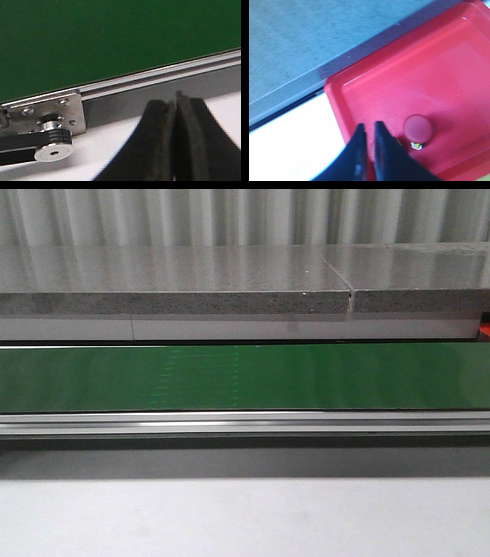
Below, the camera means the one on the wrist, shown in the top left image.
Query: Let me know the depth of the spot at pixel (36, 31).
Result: 0.330 m
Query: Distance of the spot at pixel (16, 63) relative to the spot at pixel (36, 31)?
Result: 0.030 m
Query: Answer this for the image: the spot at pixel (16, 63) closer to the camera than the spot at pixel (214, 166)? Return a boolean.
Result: false
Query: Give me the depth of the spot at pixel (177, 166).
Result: 0.116 m
